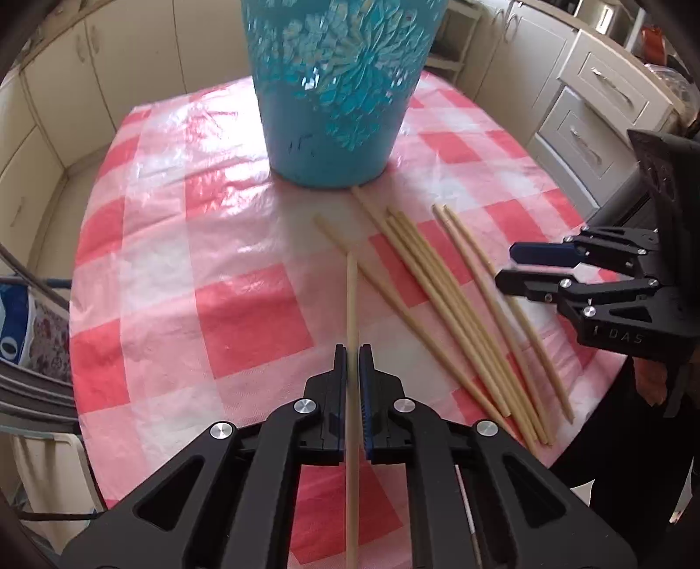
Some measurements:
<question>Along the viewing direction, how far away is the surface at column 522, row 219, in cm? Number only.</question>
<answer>21.0</answer>
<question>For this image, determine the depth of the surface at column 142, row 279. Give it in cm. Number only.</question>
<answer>13.8</answer>
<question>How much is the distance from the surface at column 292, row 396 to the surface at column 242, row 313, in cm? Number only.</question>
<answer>5.3</answer>
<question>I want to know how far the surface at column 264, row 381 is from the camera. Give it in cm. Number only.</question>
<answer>12.6</answer>
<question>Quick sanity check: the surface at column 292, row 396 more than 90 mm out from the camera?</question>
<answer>yep</answer>
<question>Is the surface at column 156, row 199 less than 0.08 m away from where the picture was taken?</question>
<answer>nope</answer>
